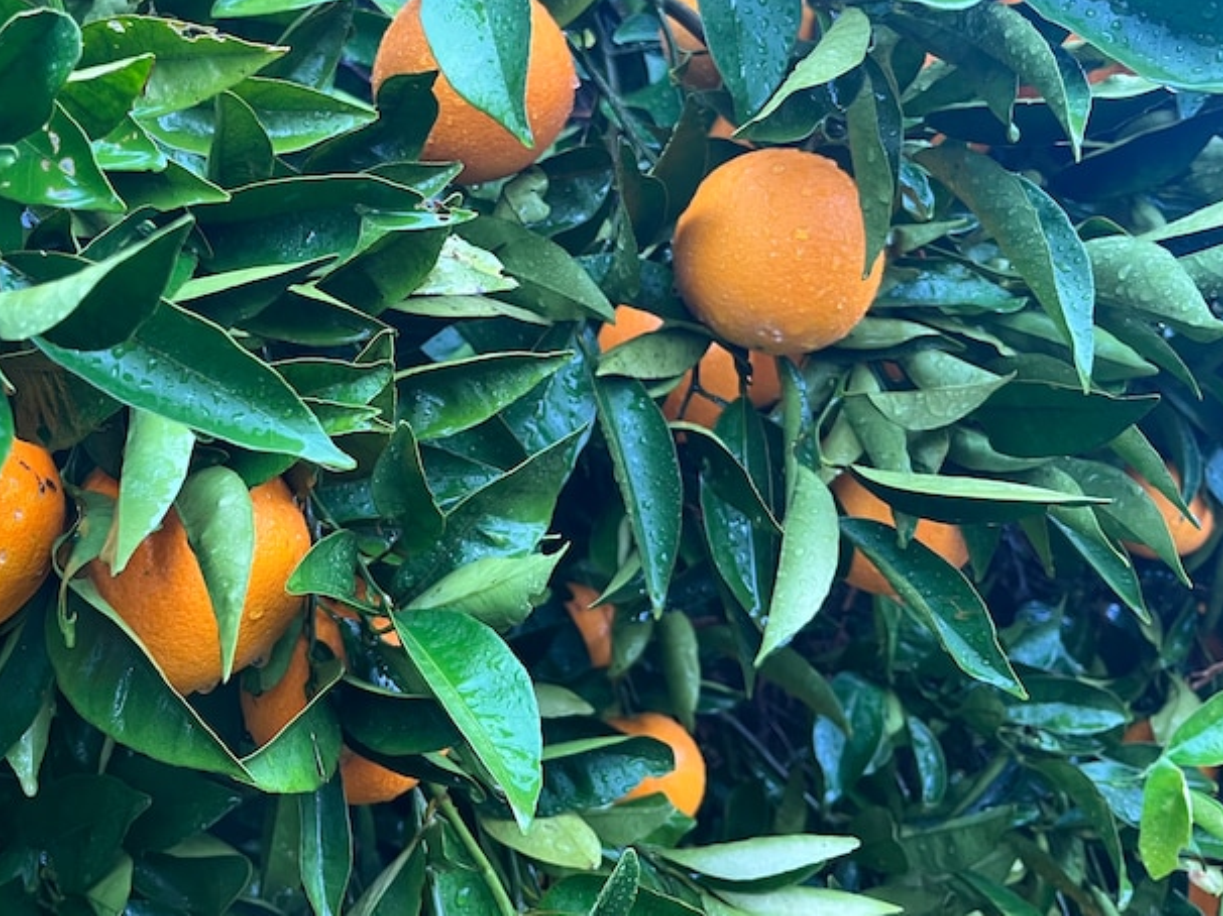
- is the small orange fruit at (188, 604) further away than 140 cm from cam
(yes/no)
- No.
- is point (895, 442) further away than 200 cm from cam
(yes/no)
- No.
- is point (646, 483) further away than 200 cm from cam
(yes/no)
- No.
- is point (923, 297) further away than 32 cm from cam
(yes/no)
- Yes.
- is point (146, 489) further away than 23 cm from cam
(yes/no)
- Yes.
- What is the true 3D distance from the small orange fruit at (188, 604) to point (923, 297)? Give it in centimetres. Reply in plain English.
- Between the small orange fruit at (188, 604) and point (923, 297), the distance is 38.6 cm.
